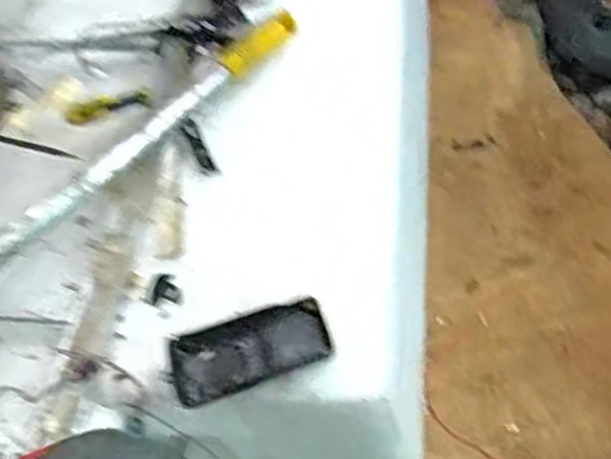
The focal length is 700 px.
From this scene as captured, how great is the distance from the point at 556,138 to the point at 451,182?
19.6 cm

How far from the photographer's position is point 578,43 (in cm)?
117.0

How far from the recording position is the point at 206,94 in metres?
0.687

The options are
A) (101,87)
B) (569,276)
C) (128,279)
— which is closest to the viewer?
(128,279)

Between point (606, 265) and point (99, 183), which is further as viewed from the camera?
point (606, 265)

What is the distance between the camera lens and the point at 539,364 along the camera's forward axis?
2.720 feet

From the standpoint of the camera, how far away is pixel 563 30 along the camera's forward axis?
1191 mm

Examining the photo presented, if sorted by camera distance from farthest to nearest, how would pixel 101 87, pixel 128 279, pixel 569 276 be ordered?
pixel 569 276, pixel 101 87, pixel 128 279

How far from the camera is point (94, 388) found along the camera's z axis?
53.5 cm

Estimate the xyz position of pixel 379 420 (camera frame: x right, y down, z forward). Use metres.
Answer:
(0.055, 0.140, 0.522)

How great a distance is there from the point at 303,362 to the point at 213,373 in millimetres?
66

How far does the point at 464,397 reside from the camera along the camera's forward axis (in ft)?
2.647

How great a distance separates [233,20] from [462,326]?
453 millimetres

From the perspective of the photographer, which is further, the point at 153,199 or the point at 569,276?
the point at 569,276

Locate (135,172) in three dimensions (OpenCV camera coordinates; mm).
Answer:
(-158, -54, 652)

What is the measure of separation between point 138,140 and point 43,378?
23.0 centimetres

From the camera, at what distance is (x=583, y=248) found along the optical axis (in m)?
0.951

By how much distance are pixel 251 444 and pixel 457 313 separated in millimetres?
377

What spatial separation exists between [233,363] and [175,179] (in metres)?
0.209

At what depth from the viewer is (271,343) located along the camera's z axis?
53.0 centimetres

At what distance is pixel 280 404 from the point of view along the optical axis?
0.526 meters

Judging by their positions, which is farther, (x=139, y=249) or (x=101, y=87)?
(x=101, y=87)

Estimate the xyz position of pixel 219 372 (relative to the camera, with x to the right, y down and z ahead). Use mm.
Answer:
(-63, 104, 522)
